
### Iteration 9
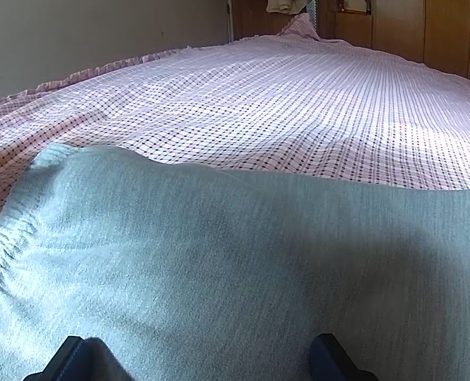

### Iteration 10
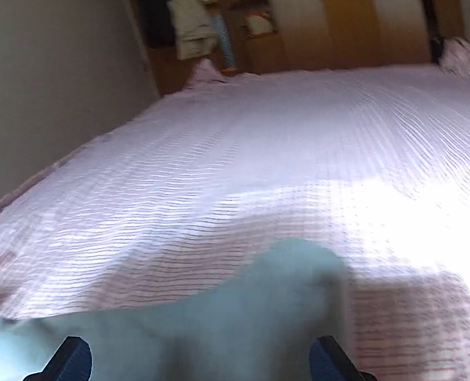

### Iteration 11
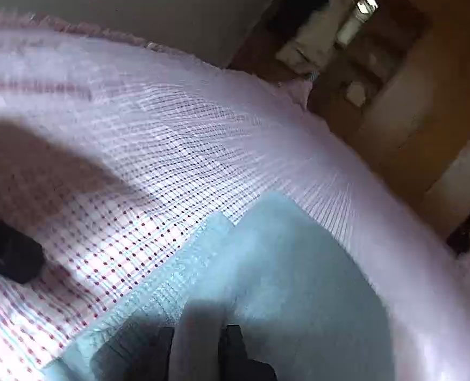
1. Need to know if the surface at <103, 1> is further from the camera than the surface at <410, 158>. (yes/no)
No.
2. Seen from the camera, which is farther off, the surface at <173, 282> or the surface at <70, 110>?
surface at <70, 110>
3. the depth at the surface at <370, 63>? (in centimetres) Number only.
267.7
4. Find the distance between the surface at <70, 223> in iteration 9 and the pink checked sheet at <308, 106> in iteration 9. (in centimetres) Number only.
29.3
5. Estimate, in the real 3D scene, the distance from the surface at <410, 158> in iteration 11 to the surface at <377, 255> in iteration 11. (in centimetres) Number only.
237.0
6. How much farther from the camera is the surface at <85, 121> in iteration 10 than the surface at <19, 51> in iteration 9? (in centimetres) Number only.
100.1
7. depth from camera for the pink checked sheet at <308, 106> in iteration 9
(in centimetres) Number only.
35.4
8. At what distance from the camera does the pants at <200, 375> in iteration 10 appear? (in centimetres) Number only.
15.6
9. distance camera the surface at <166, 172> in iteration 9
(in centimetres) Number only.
13.4
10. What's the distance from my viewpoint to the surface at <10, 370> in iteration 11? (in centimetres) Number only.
8.1
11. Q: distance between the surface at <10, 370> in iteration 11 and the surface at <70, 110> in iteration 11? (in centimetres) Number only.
21.7
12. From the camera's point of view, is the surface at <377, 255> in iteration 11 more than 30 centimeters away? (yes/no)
Yes.
